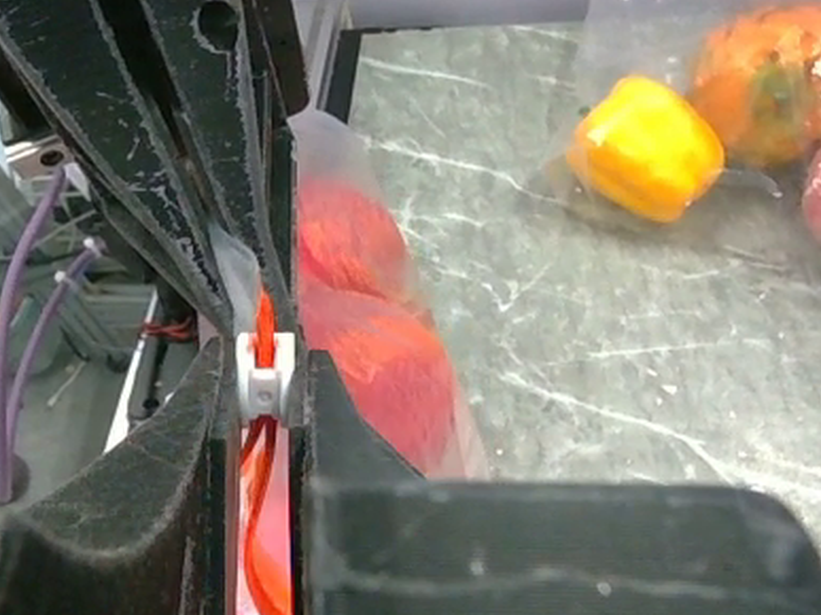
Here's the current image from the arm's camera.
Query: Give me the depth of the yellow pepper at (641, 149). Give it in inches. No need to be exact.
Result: 19in
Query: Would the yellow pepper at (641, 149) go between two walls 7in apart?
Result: yes
